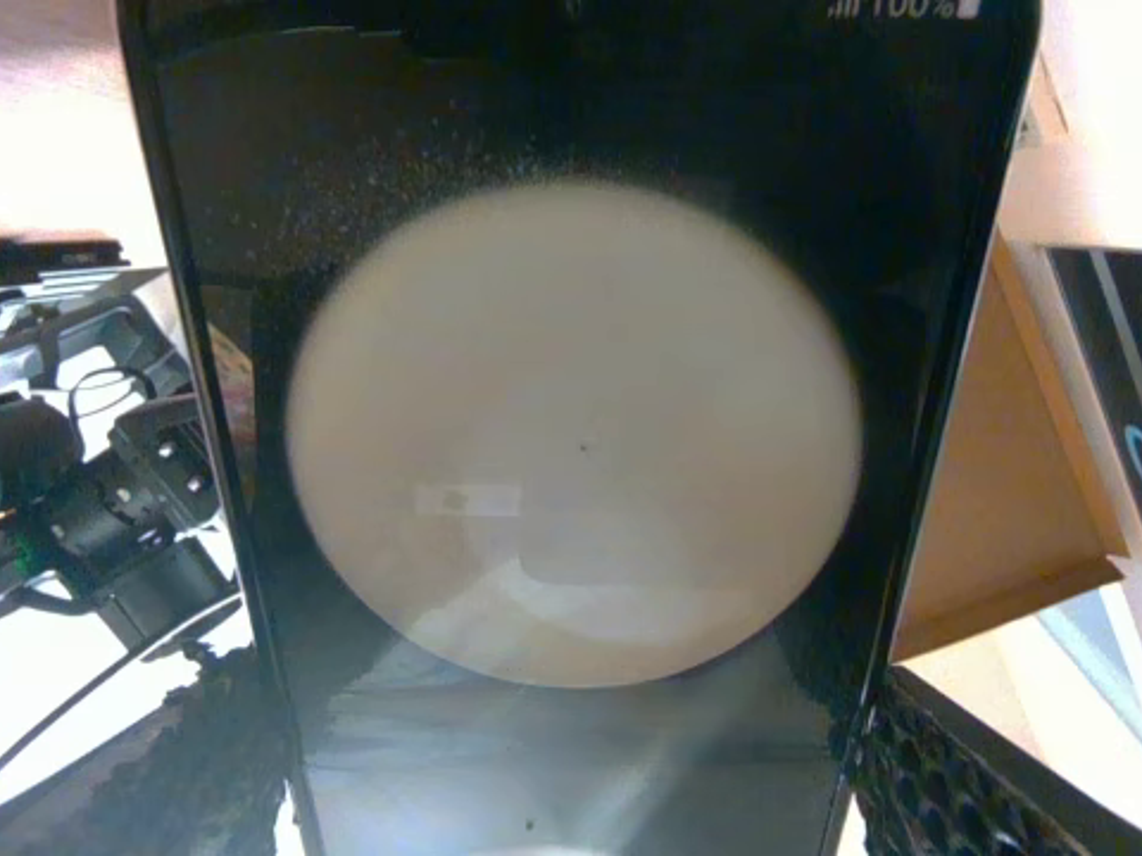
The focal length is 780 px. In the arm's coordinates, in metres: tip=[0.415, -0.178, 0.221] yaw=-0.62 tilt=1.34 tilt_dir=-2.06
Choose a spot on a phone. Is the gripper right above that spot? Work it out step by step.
Phone: pixel (584, 452)
Where the gripper would land: (576, 702)
Error right in the image ≈ 0.017 m
Error up in the image ≈ 0.014 m
Image right, in the arm's axes = (cos(yaw), sin(yaw)) = (cos(-0.62), sin(-0.62)) = (0.814, -0.581)
Image up, in the arm's axes = (-sin(yaw), cos(yaw)) = (0.581, 0.814)
Move = error right × image right + error up × image up = 0.017 × (0.814, -0.581) + 0.014 × (0.581, 0.814) = (0.022, 0.002) m
Goal = tip + move = (0.415, -0.178) + (0.022, 0.002) = (0.437, -0.176) m
Distance to move = √(0.022² + 0.002²) = 0.022 m
Lined up (within 0.02 m)? 0.022 ≥ 0.02, so no
